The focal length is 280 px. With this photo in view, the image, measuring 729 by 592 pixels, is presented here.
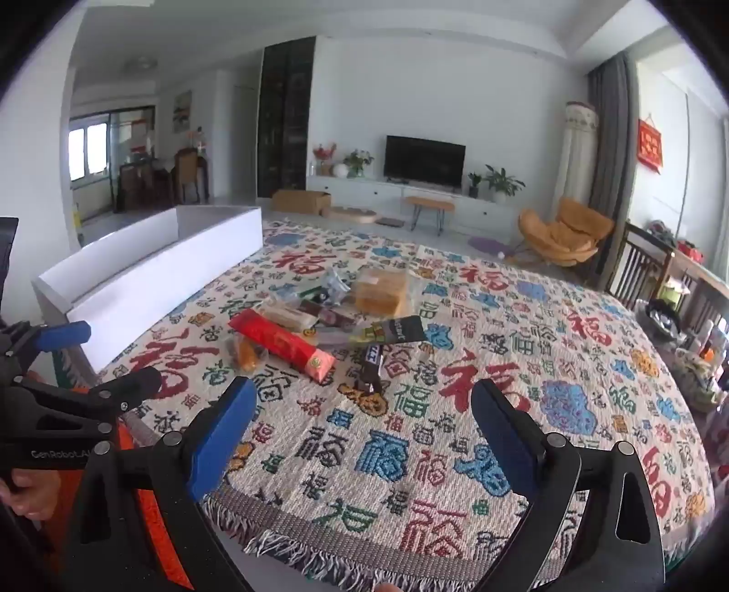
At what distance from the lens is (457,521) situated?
0.171 meters

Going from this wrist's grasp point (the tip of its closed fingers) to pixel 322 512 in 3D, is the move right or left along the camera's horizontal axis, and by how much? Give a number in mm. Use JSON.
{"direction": "left", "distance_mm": 31}

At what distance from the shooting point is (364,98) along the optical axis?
2640 millimetres

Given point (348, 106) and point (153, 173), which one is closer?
point (348, 106)

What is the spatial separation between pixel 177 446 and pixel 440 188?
3.148 meters

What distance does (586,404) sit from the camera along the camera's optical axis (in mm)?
272

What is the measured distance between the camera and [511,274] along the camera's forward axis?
0.628 meters

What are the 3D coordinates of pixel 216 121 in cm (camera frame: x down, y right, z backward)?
(-287.9, -229.8, -338.5)

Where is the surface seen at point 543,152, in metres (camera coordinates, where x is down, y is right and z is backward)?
(-1.574, 1.934, -2.193)

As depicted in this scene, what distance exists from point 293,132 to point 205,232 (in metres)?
3.202

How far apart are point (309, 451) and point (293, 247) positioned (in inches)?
20.75

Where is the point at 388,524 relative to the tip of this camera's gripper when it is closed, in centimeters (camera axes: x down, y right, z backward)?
(14.1, 2.1, -4.1)

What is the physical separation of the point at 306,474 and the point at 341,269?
425 millimetres

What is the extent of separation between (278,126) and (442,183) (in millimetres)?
2146

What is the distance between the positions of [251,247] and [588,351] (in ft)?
2.372

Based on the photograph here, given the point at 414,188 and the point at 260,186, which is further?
the point at 260,186

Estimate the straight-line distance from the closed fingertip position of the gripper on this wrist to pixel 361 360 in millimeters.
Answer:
218

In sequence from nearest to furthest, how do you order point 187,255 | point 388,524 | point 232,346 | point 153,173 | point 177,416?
point 388,524 → point 177,416 → point 232,346 → point 187,255 → point 153,173

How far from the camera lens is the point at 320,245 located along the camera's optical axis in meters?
0.690

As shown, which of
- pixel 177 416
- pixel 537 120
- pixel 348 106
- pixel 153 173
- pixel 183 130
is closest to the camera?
pixel 177 416

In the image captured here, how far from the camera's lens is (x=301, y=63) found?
243.2cm

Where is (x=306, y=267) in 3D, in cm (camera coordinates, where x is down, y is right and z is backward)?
(-7.0, -11.1, -56.8)

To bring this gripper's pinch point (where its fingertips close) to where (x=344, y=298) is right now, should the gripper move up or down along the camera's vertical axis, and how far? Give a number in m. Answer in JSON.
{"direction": "up", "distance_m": 0.040}

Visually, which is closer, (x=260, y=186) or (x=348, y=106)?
(x=348, y=106)

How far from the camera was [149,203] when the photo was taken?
347.1 cm

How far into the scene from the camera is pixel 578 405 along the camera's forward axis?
27.1 cm

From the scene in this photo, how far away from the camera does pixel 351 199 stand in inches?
119.18
